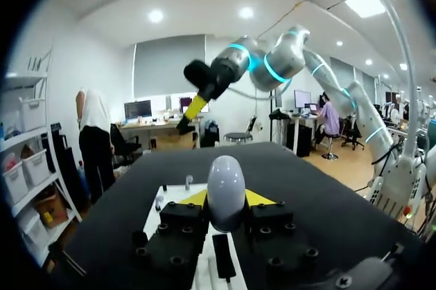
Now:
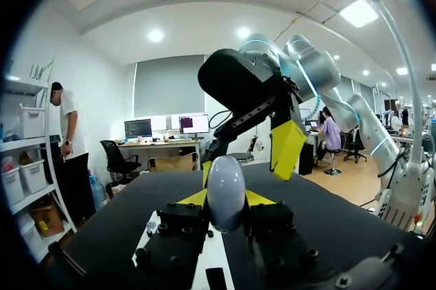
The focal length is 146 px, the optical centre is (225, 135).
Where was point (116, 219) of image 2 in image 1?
[123, 197]
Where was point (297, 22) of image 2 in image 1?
[301, 6]
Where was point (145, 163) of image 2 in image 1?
[145, 144]
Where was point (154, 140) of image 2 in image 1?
[154, 120]
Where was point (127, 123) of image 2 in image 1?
[127, 105]
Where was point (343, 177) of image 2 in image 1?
[340, 162]
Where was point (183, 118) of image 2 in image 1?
[182, 98]
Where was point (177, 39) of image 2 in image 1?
[177, 20]
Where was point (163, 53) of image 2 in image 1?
[163, 34]
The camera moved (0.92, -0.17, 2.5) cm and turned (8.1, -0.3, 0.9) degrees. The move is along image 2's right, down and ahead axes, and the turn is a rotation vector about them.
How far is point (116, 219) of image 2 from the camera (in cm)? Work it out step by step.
In image 1: (123, 197)
Lens distortion: too large to triangulate
Estimated depth ≈ 23.8 cm
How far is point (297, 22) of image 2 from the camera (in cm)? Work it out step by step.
In image 1: (301, 6)
Lens distortion: too large to triangulate
Estimated depth ≈ 148.8 cm
